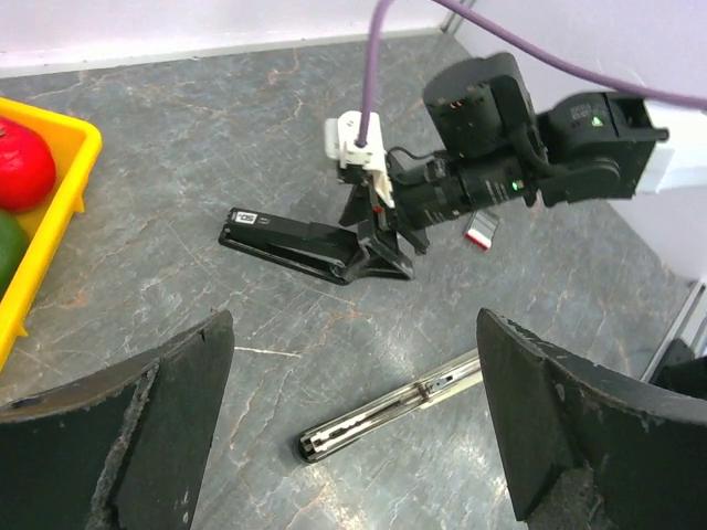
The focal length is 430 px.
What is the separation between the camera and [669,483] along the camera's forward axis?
5.9 centimetres

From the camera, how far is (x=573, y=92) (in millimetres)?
831

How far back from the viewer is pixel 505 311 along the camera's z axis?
56.8cm

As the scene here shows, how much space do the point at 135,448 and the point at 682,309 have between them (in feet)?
2.931

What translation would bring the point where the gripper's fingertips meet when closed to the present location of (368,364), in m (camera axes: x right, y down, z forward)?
(0.011, 0.083, 0.301)

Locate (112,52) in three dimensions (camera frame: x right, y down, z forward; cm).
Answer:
(-30.0, -25.8, 51.8)

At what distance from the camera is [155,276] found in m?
0.406

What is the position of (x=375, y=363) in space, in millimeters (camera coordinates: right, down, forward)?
(15, 102, 453)

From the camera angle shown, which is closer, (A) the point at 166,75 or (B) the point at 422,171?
(B) the point at 422,171

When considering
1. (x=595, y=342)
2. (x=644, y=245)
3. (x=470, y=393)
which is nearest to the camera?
(x=470, y=393)

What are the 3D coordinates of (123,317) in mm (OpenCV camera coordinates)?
(-208, 45, 377)

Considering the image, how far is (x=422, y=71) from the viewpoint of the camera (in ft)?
2.605

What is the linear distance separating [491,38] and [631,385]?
98.8 centimetres

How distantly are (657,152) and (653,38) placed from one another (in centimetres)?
58.8

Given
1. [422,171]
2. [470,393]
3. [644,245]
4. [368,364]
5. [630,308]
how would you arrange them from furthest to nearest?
[644,245] > [630,308] > [470,393] > [368,364] > [422,171]

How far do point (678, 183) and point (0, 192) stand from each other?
527 millimetres

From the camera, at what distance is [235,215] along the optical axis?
1.422 feet

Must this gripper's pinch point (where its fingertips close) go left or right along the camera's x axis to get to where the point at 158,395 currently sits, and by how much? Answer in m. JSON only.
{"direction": "left", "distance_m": 0.041}

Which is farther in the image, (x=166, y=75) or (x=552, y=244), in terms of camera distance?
(x=552, y=244)

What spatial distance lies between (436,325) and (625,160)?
0.267 m

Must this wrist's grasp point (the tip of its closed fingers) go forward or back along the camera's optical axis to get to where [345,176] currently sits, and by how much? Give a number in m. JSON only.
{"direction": "forward", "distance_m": 0.189}

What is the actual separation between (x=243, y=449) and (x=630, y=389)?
34.5 cm

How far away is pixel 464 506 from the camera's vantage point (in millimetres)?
415

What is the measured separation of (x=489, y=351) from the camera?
0.441 feet

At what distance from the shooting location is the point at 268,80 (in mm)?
610

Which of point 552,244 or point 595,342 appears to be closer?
point 595,342

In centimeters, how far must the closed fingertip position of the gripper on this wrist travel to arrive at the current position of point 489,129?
23.1
